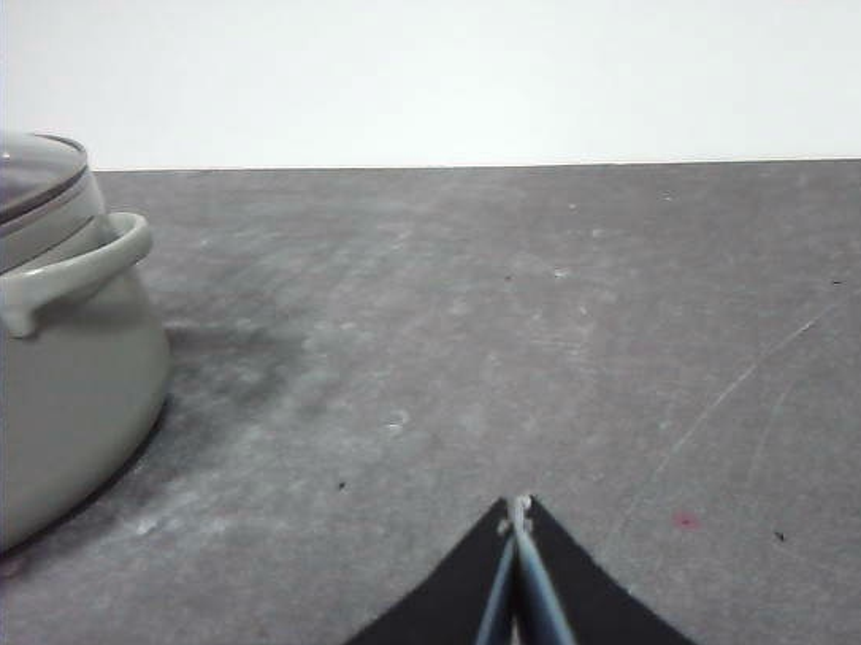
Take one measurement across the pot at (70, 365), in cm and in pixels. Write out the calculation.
Real size ≈ 16.6 cm
Edge pixels: (84, 149), (84, 501)
Size in the image = 501 - 149 = 352 px
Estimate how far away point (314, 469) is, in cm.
35.1
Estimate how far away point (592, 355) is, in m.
0.423
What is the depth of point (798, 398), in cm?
36.8
